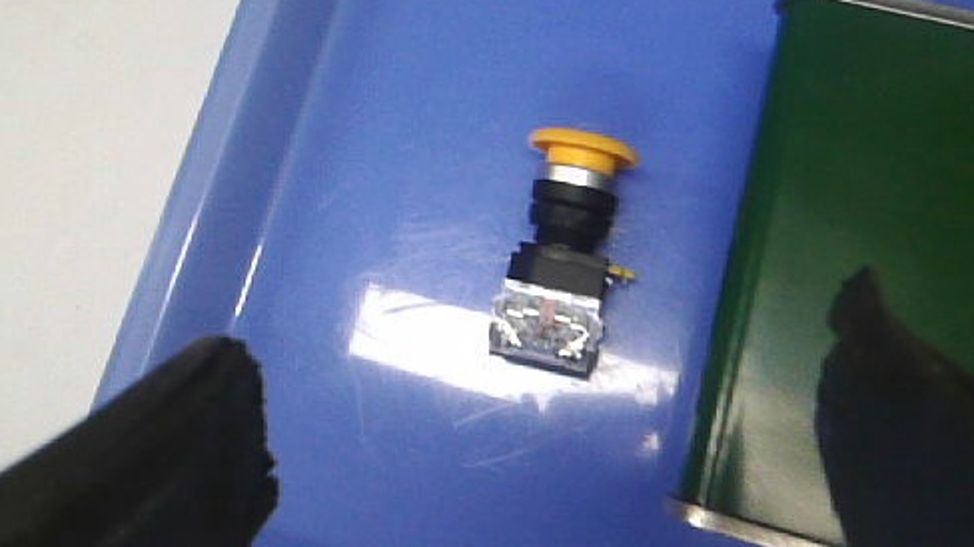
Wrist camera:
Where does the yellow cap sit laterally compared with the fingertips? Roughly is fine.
About 12 millimetres to the right.
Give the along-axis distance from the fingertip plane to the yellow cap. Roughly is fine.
It's 205 millimetres.
